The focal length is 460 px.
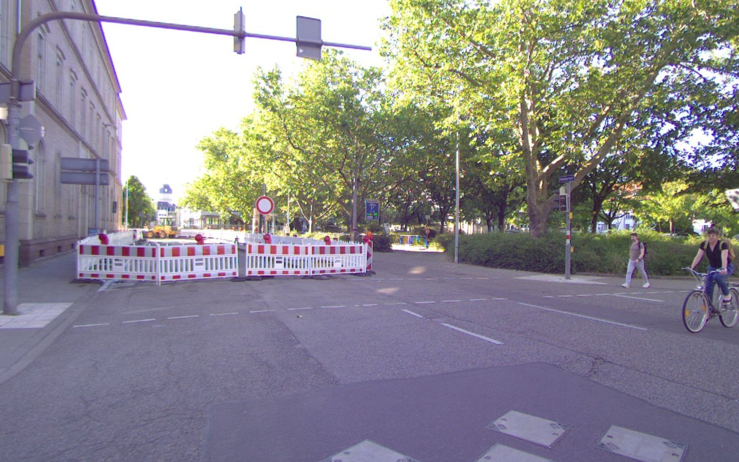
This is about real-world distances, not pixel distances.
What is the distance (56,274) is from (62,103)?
453 inches

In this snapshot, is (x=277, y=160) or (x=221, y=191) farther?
(x=221, y=191)

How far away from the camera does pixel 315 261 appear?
21906 mm

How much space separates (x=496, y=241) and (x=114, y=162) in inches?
1686

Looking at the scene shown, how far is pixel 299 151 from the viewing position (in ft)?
109

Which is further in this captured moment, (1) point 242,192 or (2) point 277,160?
(1) point 242,192

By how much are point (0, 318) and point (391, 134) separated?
24755 millimetres

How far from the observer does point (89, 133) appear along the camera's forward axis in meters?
29.9

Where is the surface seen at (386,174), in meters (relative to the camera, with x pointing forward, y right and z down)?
(40.79, 1.51, -4.78)

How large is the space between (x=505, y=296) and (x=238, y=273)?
31.4 feet

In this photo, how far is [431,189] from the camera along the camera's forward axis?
45.5m

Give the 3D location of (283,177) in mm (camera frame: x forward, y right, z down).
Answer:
(43173, -8064, -4748)

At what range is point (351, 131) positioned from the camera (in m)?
30.2

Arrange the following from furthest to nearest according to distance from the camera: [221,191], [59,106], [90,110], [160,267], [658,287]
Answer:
[221,191] > [90,110] > [59,106] > [160,267] > [658,287]

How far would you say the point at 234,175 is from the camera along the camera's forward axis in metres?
62.4

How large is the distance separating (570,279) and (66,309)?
14.5 meters

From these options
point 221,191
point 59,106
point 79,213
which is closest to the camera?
point 59,106

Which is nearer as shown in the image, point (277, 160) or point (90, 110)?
point (90, 110)

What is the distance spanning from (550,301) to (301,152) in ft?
82.3

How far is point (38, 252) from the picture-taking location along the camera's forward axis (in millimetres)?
17777

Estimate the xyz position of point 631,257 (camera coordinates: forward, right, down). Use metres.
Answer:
(14.80, 8.33, 0.80)

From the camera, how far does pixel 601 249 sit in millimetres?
18753

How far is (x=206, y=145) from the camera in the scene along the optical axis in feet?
241
